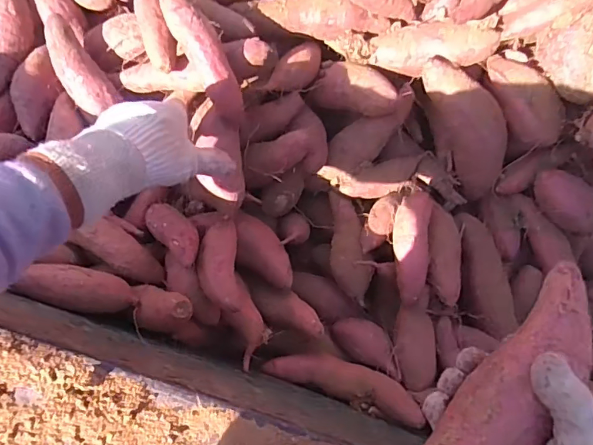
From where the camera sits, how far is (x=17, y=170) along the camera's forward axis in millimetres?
286

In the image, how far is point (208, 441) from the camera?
32.3cm

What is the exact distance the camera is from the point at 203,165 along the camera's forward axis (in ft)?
1.351

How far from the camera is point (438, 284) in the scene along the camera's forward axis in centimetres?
50.3

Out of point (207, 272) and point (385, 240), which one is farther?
point (385, 240)

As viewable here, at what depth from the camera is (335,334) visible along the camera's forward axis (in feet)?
1.757

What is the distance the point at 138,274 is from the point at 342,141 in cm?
28.3

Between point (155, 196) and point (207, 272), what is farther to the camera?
point (155, 196)

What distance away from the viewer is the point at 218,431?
1.066 feet

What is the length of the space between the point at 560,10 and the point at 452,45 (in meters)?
0.103

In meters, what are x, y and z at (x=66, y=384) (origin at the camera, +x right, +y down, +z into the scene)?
(-0.163, 0.115, 0.316)

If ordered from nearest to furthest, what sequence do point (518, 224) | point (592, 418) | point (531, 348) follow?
point (592, 418), point (531, 348), point (518, 224)

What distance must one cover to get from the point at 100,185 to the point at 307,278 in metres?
0.323

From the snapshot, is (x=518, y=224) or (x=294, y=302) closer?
(x=294, y=302)

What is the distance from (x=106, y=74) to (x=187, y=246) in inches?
9.17

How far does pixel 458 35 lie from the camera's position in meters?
0.501

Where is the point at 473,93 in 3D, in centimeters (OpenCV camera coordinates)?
(19.3, -14.0, 50.3)

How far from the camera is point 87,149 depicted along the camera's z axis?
31.1 centimetres

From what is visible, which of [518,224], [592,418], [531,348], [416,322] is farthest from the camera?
[518,224]

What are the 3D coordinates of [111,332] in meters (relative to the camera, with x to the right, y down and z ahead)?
(-0.173, 0.103, 0.422)

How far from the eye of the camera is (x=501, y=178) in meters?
0.560

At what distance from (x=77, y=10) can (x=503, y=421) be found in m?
0.639

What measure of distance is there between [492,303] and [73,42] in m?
0.564
